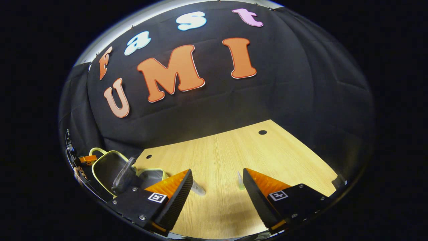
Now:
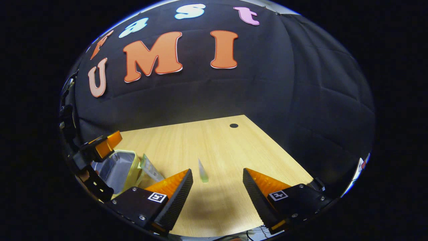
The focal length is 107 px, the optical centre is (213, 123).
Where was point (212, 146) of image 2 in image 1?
[245, 155]
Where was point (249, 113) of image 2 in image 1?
[276, 117]
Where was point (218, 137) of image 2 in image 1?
[250, 145]
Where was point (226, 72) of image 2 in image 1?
[247, 80]
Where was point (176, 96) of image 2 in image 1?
[203, 110]
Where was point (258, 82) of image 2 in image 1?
[279, 86]
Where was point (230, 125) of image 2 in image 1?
[258, 132]
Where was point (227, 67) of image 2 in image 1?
[248, 75]
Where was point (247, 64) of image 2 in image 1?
[266, 69]
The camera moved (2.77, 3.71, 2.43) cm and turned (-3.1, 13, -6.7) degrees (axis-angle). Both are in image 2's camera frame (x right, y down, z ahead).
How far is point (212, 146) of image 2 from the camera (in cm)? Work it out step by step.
Same point in image 1: (245, 155)
Lens distortion: too large to triangulate
Estimated depth ≈ 46.2 cm
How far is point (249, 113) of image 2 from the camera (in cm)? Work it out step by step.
Same point in image 1: (276, 117)
Lens distortion: too large to triangulate
Estimated depth ≈ 70.6 cm
